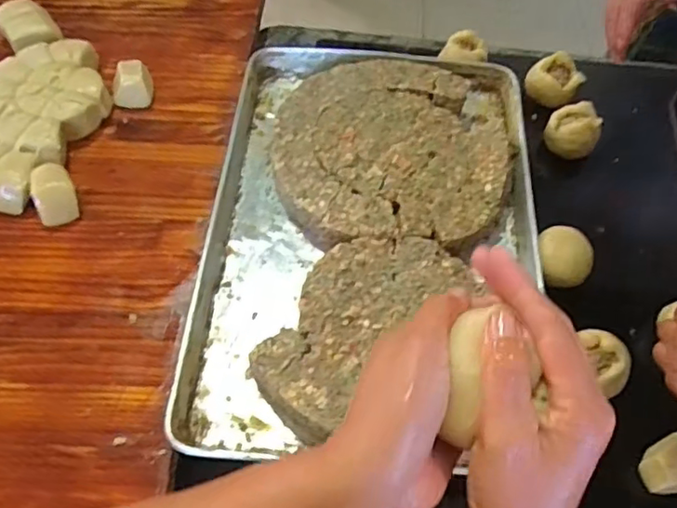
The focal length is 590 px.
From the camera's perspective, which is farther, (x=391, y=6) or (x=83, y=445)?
(x=391, y=6)

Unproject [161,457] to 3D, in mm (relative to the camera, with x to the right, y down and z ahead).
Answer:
(-177, 203, 601)

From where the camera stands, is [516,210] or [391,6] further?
[391,6]

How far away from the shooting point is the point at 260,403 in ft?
2.145

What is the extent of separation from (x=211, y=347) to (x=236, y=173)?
0.842ft

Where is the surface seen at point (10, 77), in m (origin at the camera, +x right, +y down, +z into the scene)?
(-0.435, -0.234, 0.807)

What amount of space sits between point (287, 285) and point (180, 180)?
0.197 m

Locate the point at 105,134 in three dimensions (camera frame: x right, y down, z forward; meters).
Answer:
(-0.314, -0.161, 0.814)

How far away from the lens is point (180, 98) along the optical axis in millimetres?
866

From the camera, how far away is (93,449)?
59.6 centimetres

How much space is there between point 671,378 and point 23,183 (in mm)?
730

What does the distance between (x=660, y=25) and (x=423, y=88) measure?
739mm

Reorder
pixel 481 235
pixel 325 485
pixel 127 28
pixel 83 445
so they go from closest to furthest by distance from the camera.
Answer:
pixel 325 485 < pixel 83 445 < pixel 481 235 < pixel 127 28

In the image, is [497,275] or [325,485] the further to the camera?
[497,275]

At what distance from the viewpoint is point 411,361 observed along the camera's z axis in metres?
0.281

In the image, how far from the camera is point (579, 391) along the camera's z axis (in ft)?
0.873

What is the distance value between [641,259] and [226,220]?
1.802ft

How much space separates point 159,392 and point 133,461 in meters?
0.073

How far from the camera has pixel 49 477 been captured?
1.909 feet

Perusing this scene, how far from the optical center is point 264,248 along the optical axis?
30.17 inches

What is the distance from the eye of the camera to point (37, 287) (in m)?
0.692

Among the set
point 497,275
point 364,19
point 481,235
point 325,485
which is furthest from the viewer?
point 364,19

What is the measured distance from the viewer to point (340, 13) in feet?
6.752
